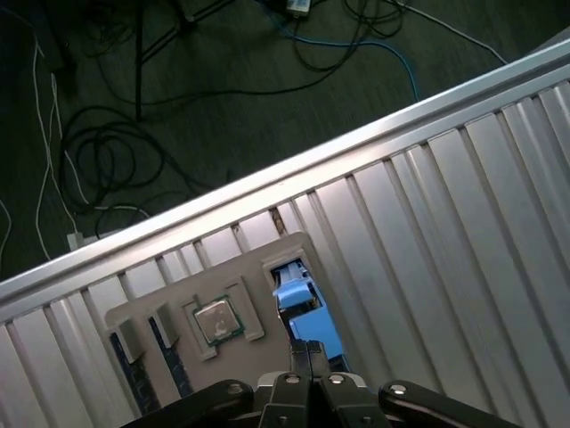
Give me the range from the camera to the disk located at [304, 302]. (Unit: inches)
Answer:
7 in.
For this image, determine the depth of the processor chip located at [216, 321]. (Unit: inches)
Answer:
13 in.
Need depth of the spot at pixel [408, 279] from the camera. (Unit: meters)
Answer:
0.34 m.
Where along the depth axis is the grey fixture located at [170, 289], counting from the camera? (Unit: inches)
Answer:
13 in.
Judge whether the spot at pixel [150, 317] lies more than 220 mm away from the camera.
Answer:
Yes.
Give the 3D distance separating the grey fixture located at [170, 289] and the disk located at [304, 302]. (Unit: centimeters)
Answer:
19 cm.
